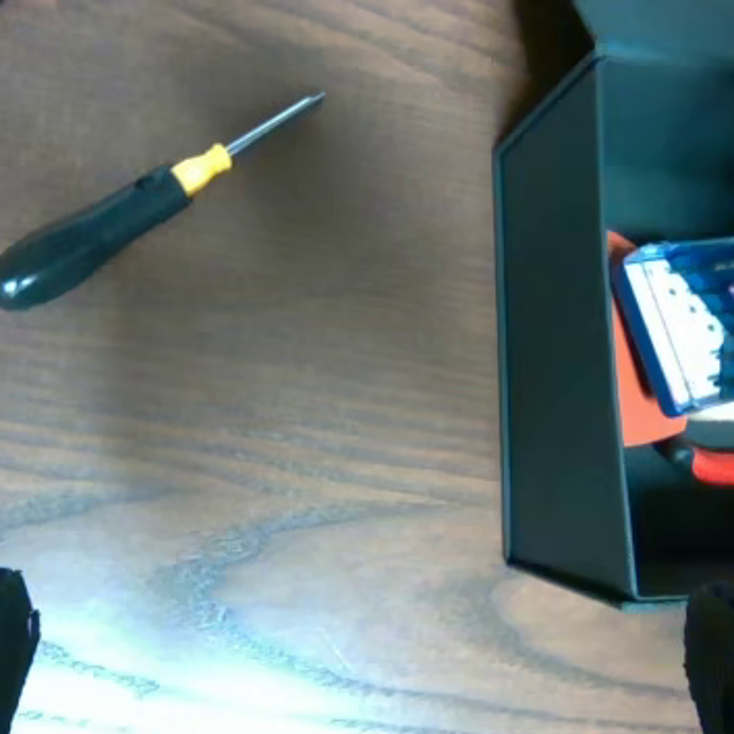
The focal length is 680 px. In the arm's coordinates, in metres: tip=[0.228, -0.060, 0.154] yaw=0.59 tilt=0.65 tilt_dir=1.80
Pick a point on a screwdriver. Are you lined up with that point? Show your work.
Screwdriver: at (61, 251)
Where the gripper would land if it went straight down: (243, 526)
Error right in the image ≈ -0.068 m
Error up in the image ≈ 0.096 m
Image right, in the arm's axes = (cos(yaw), sin(yaw)) = (cos(0.59), sin(0.59)) = (0.831, 0.556)
Image up, in the arm's axes = (-sin(yaw), cos(yaw)) = (-0.556, 0.831)
Move = error right · image right + error up · image up = -0.068 · (0.831, 0.556) + 0.096 · (-0.556, 0.831) = (-0.110, 0.042) m
New position = tip + move = (0.228, -0.060) + (-0.110, 0.042) = (0.118, -0.018) m
Length of the move = √((-0.110)² + 0.042²) = 0.118 m
Lined up (within 0.02 m)? 0.118 ≥ 0.02, so no
